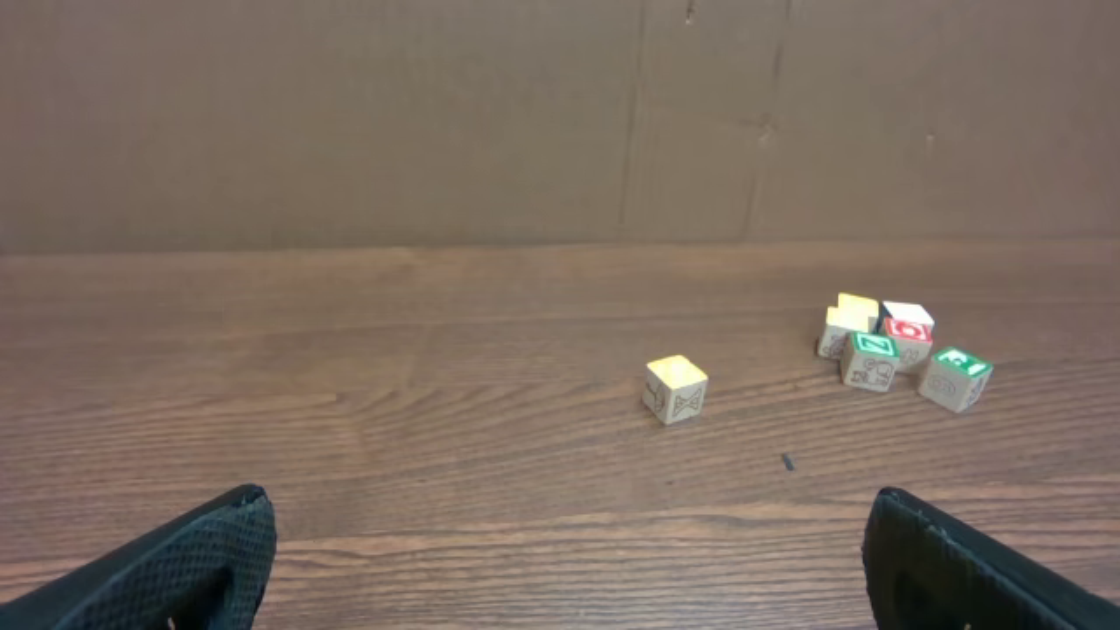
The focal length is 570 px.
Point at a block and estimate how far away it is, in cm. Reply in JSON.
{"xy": [674, 392], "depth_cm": 35.6}
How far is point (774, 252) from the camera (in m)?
0.618
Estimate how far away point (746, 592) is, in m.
0.265
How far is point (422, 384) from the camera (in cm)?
39.8
